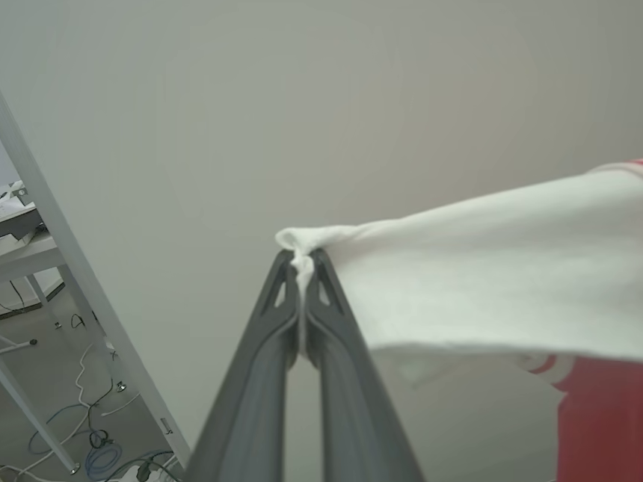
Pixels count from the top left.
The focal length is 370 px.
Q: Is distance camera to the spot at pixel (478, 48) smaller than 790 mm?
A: yes
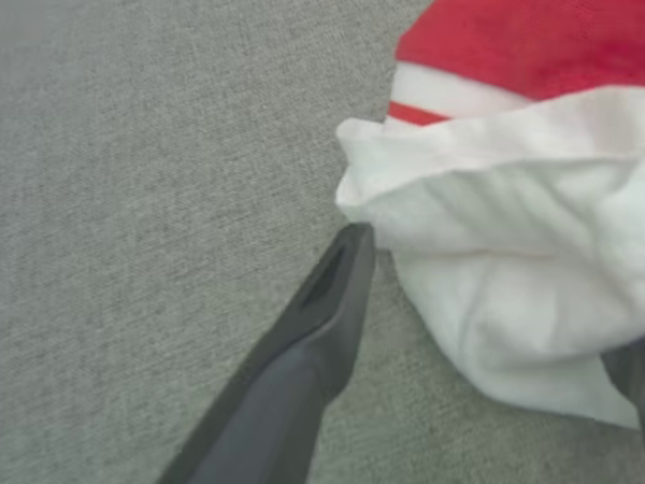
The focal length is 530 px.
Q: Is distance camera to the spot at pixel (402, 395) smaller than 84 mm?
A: no
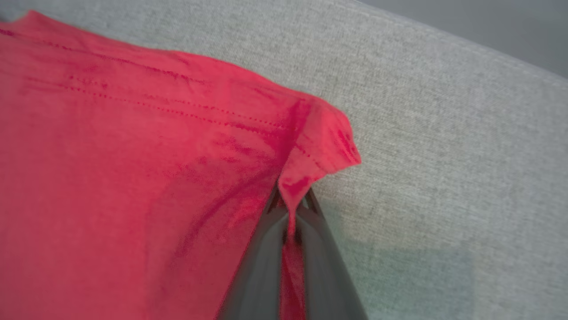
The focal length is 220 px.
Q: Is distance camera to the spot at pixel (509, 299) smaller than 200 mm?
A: yes
